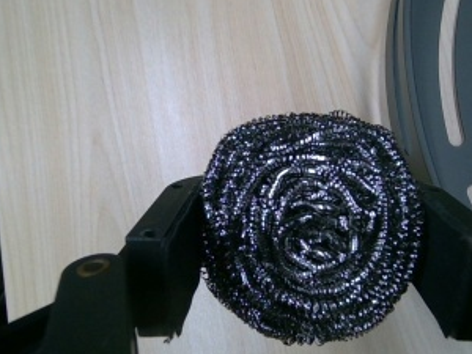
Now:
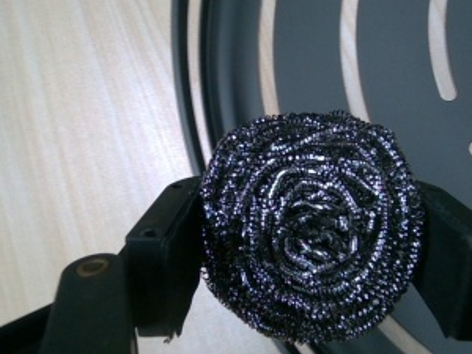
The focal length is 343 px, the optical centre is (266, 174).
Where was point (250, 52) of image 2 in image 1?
[432, 30]
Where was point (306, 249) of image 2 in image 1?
moved
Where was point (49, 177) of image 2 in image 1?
[209, 116]
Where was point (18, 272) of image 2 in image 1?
hidden
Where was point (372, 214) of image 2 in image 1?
moved
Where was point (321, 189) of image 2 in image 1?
moved
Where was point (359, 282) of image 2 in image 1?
moved
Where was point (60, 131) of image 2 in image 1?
[226, 74]
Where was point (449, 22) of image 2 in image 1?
out of view
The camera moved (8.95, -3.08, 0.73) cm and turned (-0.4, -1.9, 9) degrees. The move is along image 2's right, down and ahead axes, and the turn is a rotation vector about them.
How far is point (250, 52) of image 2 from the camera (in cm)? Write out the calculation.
Same point in image 1: (432, 30)
Lens distortion: small
Without the rotation = (432, 30) rotated by (0.4, 1.9, -9) degrees = (421, -1)
Disparity in x = 421 - 250 = 171 px
Pixels from centre = 421 - 266 = 155 px
Depth = (focal length × move right - pixels from centre × move ahead) / disparity = (343 × 8.95 - 155 × 0.73) / 171 = (3069.85 - 113.15) / 171 = 2956.7 / 171 = 17.3 cm
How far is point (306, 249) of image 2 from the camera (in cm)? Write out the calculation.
Same point in image 1: it moved, so can't triangulate
Estimated depth ≈ 7.2 cm
